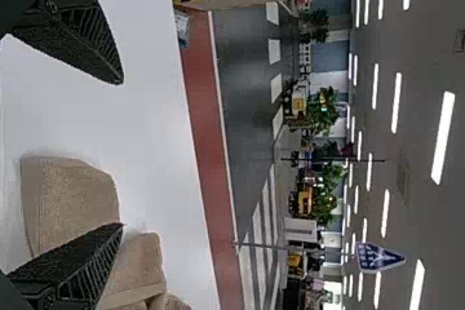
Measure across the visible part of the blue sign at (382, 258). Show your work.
Real size: about 48.9 cm
Opposite edges: (358, 258), (404, 258)
Size in the image = 404 - 358 = 46 px
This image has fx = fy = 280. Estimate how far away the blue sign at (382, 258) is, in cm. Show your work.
Depth = focal length * real size / size in the image = 280 * 48.9 / 46 = 297.7 cm
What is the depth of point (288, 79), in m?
10.279
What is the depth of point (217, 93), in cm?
316.0
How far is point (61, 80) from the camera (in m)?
0.348
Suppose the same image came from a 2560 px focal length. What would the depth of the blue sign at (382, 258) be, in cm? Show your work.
Depth = focal length * real size / size in the image = 2560 * 48.9 / 46 = 2721.4 cm
